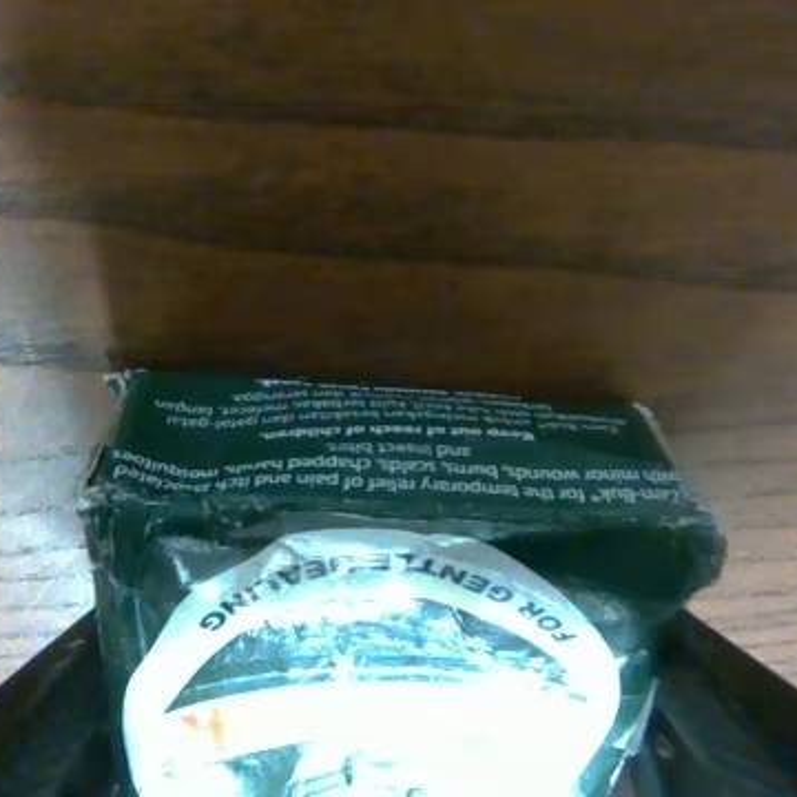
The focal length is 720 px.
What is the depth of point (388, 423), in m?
0.080
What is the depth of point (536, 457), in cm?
7.8
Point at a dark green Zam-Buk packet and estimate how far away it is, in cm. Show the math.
Pixel: (404, 561)
Edge pixels: (98, 583), (707, 583)
Size in the image = 707 - 98 = 609 px
Physical size ≈ 6.1 cm
Depth = focal length · physical size / size in the image = 720 · 6.1 / 609 = 7.2 cm
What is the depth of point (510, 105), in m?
0.072
